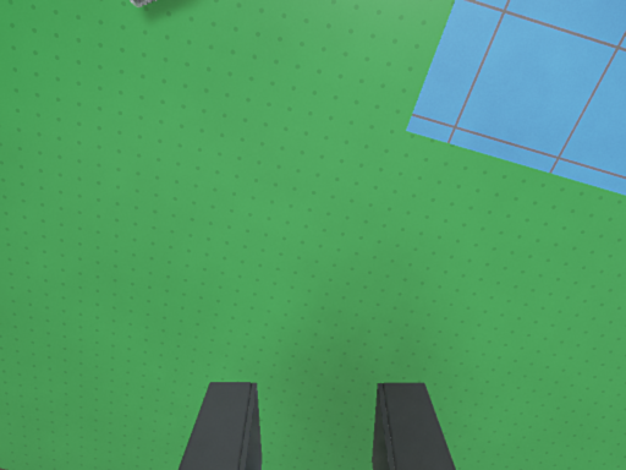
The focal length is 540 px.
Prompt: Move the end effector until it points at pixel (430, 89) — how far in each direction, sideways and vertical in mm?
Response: 57 right and 24 up

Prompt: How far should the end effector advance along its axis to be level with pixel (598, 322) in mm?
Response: 188

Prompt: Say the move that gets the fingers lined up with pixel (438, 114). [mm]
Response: 62 right and 11 up

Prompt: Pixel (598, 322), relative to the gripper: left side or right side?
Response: right

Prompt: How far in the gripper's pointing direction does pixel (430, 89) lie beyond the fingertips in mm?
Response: 191

